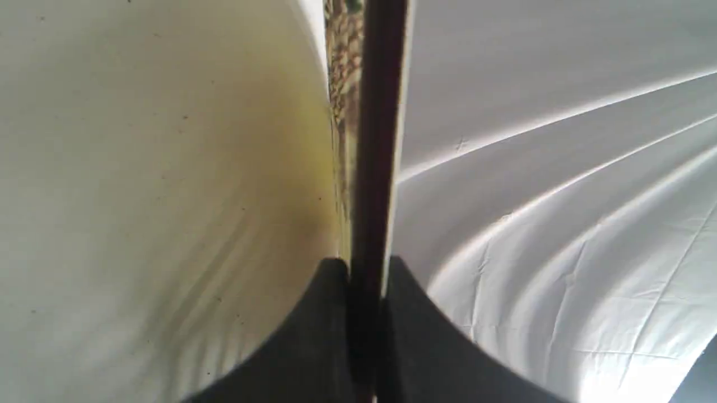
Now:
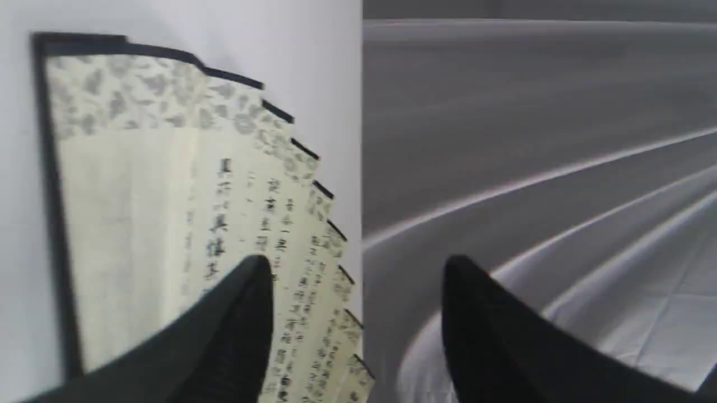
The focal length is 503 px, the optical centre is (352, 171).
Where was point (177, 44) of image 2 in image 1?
out of view
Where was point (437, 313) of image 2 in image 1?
[459, 251]
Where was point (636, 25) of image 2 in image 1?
out of view
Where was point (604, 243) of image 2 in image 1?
[632, 180]
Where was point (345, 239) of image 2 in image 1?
hidden
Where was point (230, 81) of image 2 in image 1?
out of view
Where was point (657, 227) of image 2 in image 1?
[688, 163]
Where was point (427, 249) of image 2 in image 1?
[450, 189]
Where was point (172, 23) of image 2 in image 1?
out of view
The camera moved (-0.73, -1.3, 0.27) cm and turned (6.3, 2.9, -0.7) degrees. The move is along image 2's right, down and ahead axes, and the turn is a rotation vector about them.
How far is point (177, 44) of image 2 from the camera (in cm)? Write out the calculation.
Match in image 1: out of view, so can't triangulate
Depth ≈ 20.2 cm
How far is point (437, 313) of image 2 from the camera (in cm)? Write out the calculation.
Match in image 1: (459, 251)
Lens distortion: small
With the camera's turn undone = (459, 251) rotated by (-6.3, -2.9, 0.7) degrees = (434, 309)
Parallax in y = 309 − 313 = -4 px, too small to triangulate
Depth ≈ 164.1 cm
